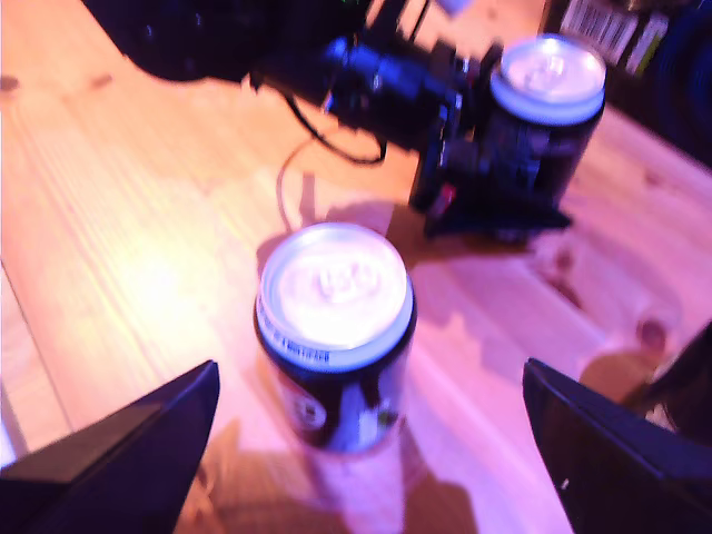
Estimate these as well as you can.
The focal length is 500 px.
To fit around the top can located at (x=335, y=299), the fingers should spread 5.7 cm.
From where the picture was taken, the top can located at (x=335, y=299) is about 18.3 cm away.
